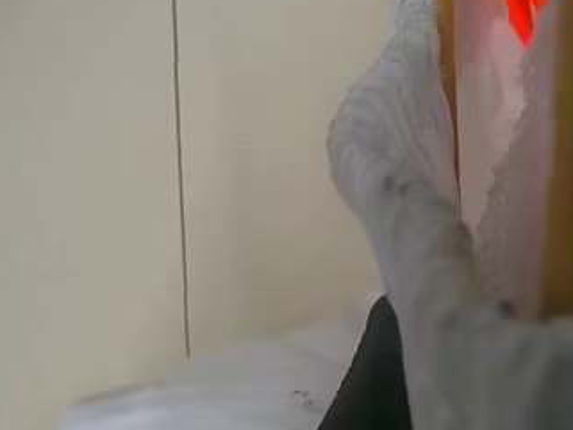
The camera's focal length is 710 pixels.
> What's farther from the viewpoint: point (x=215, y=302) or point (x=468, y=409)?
point (x=215, y=302)
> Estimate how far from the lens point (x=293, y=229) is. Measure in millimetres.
260
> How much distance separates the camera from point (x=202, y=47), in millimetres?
309
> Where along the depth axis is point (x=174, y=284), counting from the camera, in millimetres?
298
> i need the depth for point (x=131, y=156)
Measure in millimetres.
326
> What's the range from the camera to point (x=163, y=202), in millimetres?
310
